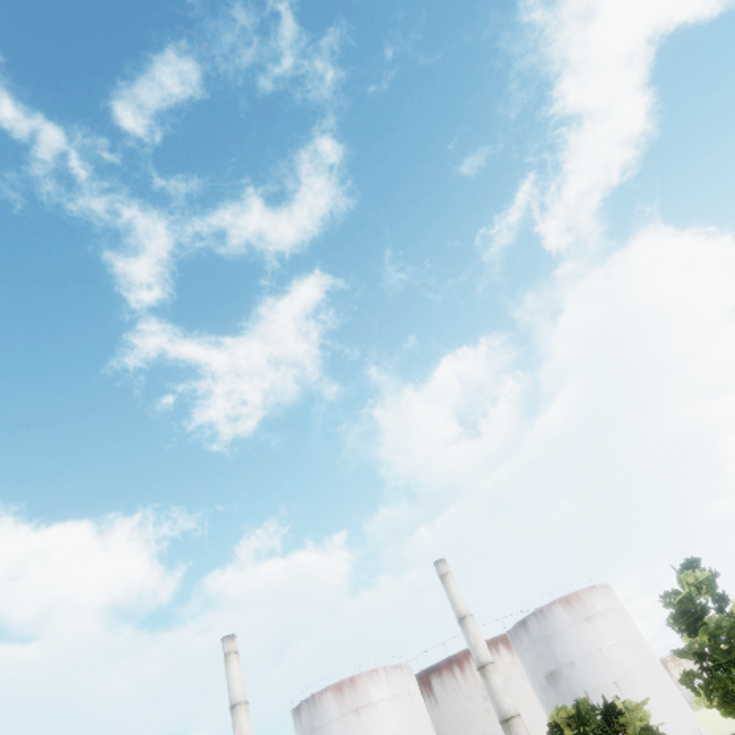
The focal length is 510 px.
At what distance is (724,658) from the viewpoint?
22223 mm

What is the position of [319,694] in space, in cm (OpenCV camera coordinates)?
(-453, 3132, 4674)

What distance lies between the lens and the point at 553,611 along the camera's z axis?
52.0 meters

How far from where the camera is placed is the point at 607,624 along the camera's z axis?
5044 cm

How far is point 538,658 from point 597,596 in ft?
29.5

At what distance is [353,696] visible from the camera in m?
45.9

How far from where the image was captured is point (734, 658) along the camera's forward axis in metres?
21.3

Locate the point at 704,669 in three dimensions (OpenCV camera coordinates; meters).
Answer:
(15.82, 14.26, 23.09)

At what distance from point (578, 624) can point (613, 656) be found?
13.0 feet

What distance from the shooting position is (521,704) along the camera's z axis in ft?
250

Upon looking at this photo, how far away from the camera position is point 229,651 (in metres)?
50.2

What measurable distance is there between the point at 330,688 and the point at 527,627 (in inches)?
858

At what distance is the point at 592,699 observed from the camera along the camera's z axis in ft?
153

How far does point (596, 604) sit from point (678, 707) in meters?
10.7

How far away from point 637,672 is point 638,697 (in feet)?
7.35

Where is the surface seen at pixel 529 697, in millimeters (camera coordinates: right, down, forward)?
(25352, 51937, 76677)

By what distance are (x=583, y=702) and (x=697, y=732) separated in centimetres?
3138

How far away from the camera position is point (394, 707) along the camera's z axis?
4585 cm
